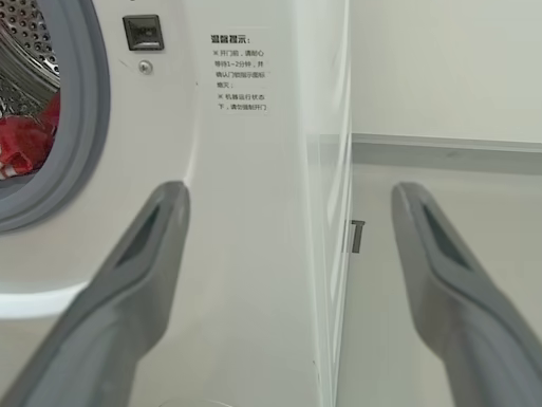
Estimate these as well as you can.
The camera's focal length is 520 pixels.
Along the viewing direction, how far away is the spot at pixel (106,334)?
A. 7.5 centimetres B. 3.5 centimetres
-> A. 7.5 centimetres
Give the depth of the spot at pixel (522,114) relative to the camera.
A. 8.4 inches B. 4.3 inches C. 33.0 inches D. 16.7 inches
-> C. 33.0 inches
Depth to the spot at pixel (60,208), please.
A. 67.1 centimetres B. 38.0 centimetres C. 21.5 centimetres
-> B. 38.0 centimetres
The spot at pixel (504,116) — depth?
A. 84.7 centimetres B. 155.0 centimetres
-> A. 84.7 centimetres
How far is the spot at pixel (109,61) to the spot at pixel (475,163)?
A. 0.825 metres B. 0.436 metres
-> A. 0.825 metres
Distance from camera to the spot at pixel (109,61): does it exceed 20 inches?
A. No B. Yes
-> A. No
